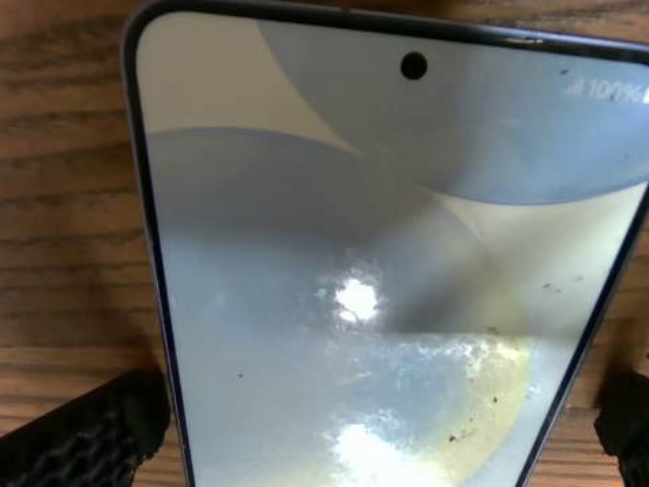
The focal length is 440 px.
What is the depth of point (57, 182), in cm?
7.3
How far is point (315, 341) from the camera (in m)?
0.080
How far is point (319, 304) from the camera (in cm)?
7.6
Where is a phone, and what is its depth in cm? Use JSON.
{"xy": [396, 242], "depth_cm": 7.0}
